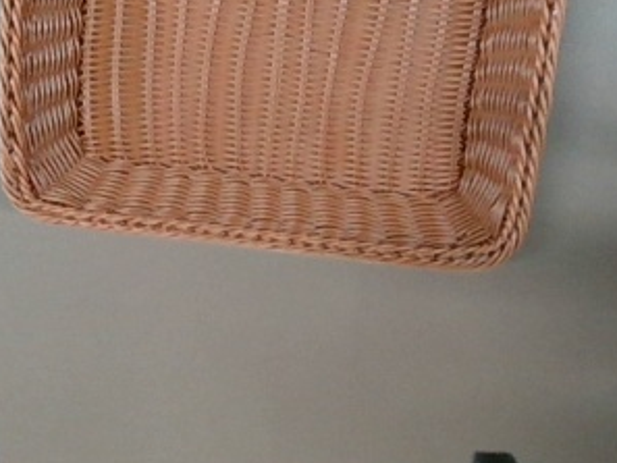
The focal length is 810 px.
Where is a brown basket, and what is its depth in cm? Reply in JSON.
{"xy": [277, 48], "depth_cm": 55.7}
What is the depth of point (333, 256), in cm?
53.2
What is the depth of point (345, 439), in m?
0.62
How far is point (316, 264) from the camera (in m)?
0.59
